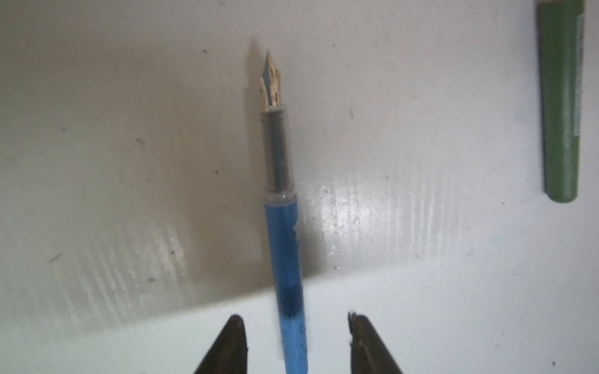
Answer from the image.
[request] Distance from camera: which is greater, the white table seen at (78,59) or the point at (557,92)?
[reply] point at (557,92)
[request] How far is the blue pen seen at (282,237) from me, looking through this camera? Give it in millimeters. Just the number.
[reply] 105
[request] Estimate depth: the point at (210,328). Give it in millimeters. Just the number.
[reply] 116
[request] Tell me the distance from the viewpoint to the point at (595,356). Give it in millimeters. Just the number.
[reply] 174
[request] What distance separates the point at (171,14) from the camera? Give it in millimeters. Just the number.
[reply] 78
